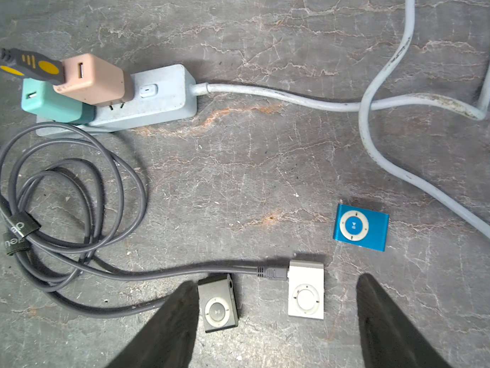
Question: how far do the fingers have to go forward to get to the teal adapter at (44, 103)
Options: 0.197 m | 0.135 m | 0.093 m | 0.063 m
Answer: 0.135 m

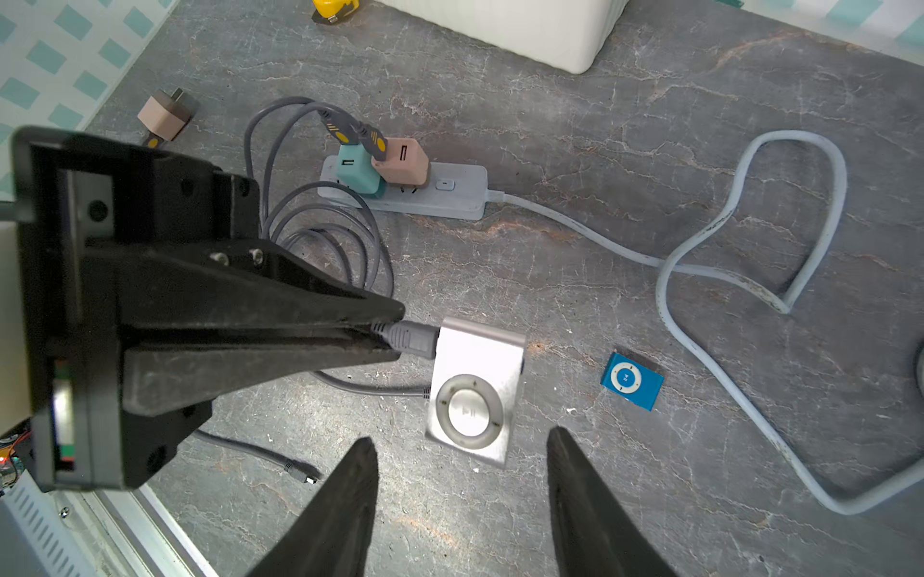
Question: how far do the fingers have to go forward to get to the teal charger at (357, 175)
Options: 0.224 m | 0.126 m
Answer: 0.224 m

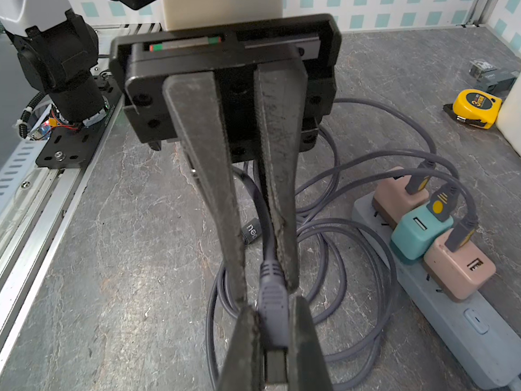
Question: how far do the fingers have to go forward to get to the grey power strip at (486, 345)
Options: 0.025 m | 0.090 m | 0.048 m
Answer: 0.090 m

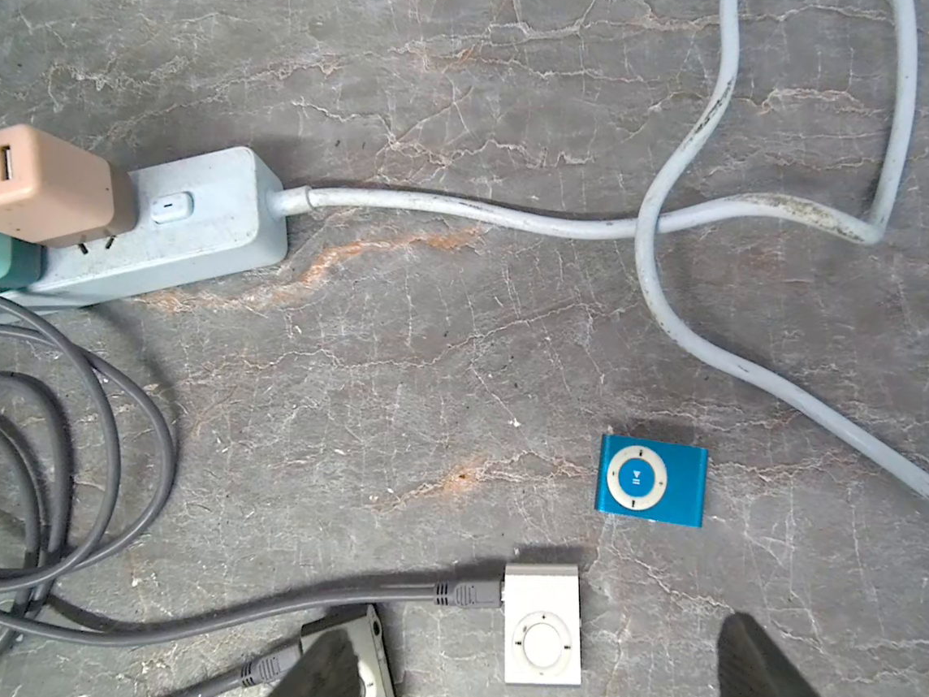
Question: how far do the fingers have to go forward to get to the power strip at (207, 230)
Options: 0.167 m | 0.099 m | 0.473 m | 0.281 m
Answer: 0.167 m

